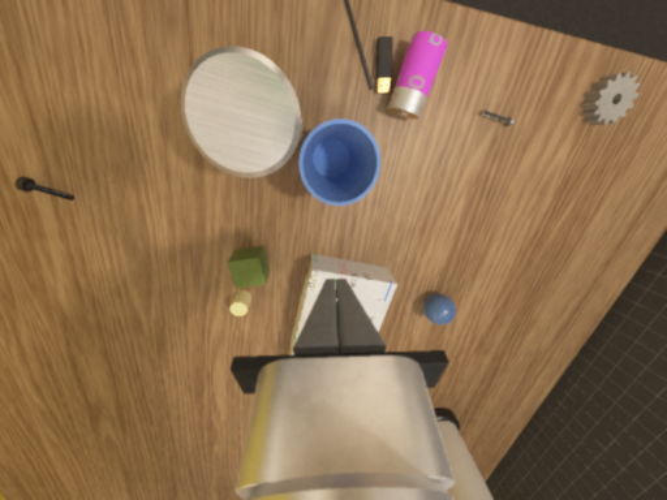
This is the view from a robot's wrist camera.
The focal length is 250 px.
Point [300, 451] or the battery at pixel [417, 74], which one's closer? point [300, 451]
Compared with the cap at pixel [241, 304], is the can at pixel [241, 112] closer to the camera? yes
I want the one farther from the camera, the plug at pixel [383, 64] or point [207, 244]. point [207, 244]
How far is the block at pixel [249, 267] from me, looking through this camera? approx. 10.9 in
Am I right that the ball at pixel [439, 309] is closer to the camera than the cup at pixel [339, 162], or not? no
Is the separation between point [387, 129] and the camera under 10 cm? no
